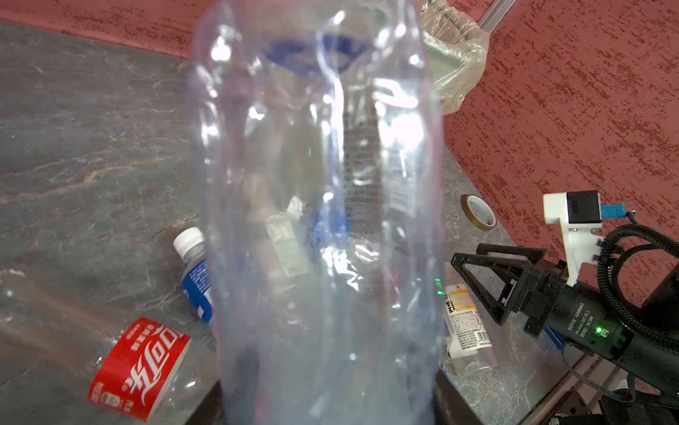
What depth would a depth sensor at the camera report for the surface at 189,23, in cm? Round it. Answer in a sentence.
Measured from the camera, the surface at 189,23 is 49cm away.
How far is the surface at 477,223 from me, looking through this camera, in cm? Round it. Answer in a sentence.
Along the camera's viewing axis, the surface at 477,223 is 65cm out.
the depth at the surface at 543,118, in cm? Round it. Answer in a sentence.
From the viewpoint of this photo, the surface at 543,118 is 68cm away.
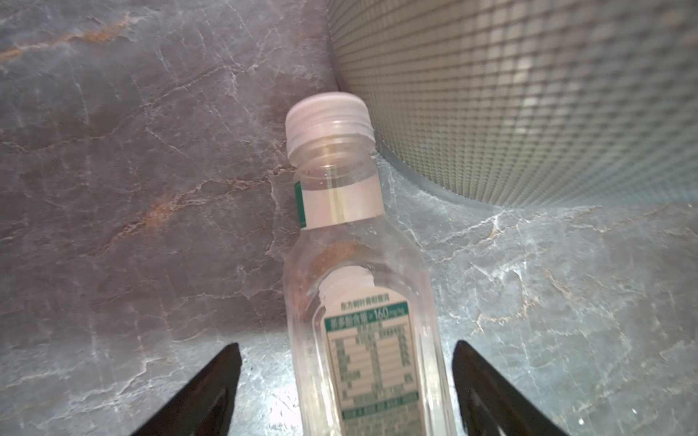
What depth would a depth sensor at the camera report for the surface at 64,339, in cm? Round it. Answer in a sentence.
Measured from the camera, the surface at 64,339 is 13cm away.
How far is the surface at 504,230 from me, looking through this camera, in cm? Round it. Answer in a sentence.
Along the camera's viewing axis, the surface at 504,230 is 15cm out.
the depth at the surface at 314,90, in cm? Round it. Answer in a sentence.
From the viewpoint of this photo, the surface at 314,90 is 15cm away.
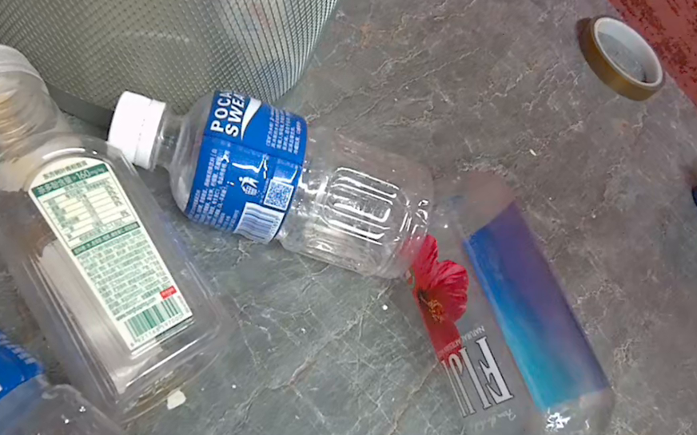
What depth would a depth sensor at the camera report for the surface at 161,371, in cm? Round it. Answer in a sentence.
Measured from the camera, the surface at 161,371 is 20cm away.
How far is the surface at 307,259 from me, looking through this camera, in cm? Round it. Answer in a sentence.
Along the camera's viewing axis, the surface at 307,259 is 30cm out.
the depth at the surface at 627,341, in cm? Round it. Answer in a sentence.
From the viewpoint of this photo, the surface at 627,341 is 38cm away.
